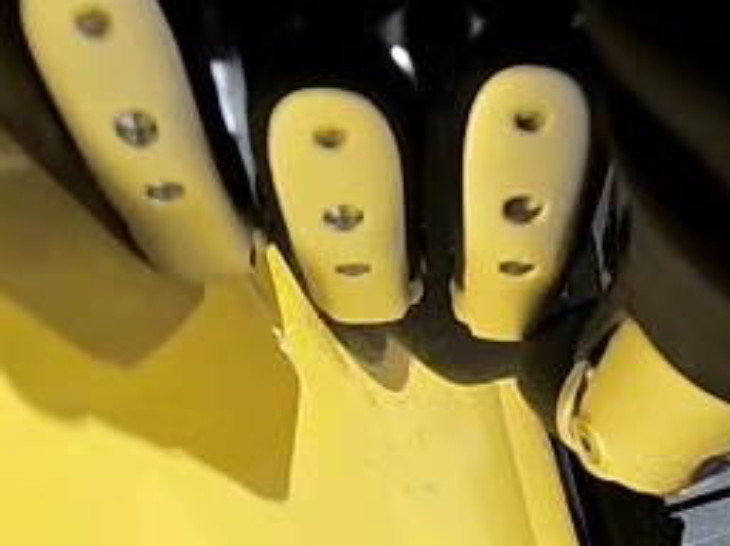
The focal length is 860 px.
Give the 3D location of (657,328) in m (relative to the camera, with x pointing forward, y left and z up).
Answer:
(0.080, -0.028, -0.005)

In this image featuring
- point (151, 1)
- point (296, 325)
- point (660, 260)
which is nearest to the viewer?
point (660, 260)

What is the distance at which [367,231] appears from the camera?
10.9 centimetres

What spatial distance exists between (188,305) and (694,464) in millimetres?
78

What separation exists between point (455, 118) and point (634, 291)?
0.028m

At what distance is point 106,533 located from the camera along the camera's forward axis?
0.344 ft

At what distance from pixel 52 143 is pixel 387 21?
44 mm

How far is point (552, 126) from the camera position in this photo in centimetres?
9.6

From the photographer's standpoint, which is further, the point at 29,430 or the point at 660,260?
the point at 29,430

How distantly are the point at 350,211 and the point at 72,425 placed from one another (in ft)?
0.137

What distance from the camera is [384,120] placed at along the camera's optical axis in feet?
0.325

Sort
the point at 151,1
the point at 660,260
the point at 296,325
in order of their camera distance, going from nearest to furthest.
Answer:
the point at 660,260 < the point at 151,1 < the point at 296,325

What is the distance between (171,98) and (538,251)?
0.044 meters

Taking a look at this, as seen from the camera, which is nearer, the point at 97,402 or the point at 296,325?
the point at 97,402

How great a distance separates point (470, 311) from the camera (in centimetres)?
11.2

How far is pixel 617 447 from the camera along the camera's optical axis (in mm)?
99

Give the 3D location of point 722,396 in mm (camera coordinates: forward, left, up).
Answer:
(80, -35, -12)

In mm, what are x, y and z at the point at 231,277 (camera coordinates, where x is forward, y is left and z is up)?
(130, 19, -1)

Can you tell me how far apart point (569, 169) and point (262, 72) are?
0.114ft

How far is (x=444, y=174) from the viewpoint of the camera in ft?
0.337

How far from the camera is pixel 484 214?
103 millimetres

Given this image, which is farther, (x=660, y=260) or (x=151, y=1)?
(x=151, y=1)

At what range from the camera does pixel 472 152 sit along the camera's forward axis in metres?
0.099
